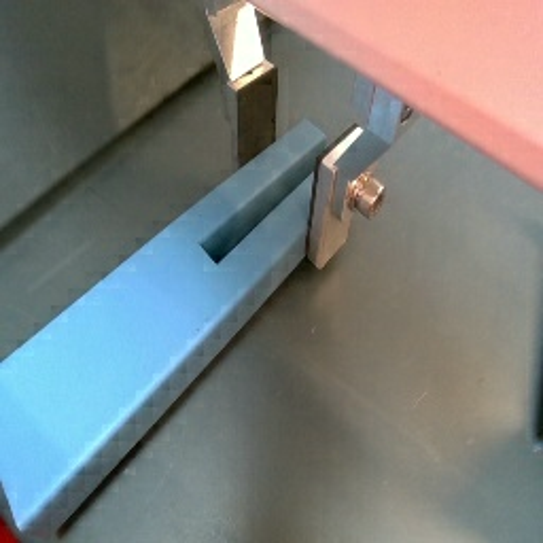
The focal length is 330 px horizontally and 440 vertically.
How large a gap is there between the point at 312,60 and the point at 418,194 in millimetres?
113

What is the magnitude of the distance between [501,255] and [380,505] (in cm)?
10.7

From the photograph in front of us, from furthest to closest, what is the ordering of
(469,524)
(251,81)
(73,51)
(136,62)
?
(136,62), (73,51), (251,81), (469,524)

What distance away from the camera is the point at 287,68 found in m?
0.226

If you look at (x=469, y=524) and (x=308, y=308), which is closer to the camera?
(x=469, y=524)

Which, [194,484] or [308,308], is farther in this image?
[308,308]

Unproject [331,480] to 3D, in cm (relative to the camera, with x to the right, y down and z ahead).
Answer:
(2.1, 5.0, 10.6)

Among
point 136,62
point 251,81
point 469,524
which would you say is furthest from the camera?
point 136,62

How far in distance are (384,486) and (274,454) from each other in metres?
0.036

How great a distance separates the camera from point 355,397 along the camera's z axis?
0.119 m

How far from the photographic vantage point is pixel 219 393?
0.119 metres

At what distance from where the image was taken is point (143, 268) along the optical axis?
0.115 meters

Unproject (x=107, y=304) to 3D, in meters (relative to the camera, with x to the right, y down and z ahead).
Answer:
(-0.051, 0.007, 0.107)

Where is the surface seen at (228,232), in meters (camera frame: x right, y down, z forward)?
(-0.014, -0.012, 0.130)

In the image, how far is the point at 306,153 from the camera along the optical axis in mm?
150

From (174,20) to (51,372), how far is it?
6.71 inches

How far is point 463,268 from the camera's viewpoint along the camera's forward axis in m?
0.148

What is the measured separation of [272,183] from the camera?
14.0 cm

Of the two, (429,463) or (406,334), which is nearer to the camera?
(429,463)

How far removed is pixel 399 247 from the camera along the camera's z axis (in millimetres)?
153

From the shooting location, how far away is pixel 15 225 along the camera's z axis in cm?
15.0

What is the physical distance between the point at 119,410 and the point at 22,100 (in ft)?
0.412

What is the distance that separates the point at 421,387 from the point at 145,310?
0.327 ft
